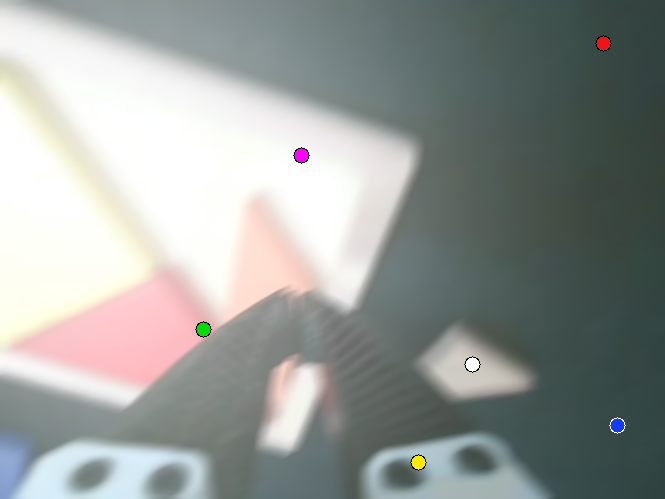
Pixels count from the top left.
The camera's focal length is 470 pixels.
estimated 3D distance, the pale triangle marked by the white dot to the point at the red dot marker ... 101 millimetres.
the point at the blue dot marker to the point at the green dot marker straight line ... 162 millimetres.
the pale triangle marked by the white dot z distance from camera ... 158 millimetres.
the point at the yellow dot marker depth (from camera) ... 75 millimetres.
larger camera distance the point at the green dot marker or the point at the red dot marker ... The point at the green dot marker.
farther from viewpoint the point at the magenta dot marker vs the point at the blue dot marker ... The point at the blue dot marker.
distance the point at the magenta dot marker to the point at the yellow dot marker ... 86 millimetres.
